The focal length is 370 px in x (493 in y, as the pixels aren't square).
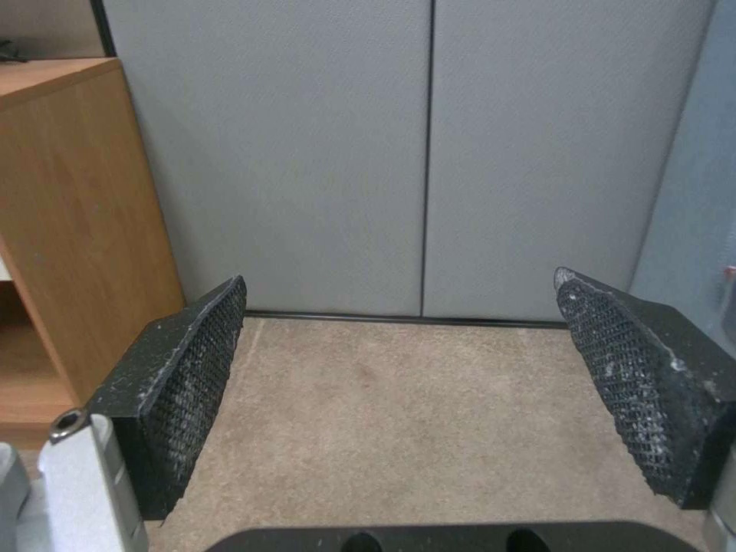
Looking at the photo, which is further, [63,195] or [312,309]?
[312,309]

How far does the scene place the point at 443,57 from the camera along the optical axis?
2.013ft

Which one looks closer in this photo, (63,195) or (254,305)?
(63,195)

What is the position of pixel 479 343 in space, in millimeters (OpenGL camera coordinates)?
(234, -107, -793)

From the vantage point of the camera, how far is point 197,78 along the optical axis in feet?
2.185

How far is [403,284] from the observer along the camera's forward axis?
79.7 centimetres

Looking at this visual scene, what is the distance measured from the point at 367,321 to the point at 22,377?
2.175ft

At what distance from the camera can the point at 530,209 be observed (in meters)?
0.702

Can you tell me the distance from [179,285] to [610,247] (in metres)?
0.920

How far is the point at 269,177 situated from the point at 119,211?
271 millimetres

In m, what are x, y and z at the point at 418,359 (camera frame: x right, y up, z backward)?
(0.101, -0.129, -0.763)

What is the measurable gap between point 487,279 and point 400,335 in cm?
20.4

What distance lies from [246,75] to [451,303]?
0.520 meters

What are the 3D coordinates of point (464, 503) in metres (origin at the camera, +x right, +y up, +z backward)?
(0.143, -0.256, -0.558)

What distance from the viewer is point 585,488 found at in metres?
0.568

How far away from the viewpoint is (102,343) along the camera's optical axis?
24.73 inches

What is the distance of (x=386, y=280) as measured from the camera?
31.37 inches

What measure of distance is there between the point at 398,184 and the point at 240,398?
0.426 m

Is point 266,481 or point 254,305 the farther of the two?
point 254,305

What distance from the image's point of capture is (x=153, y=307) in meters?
0.772

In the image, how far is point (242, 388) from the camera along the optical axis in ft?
2.371
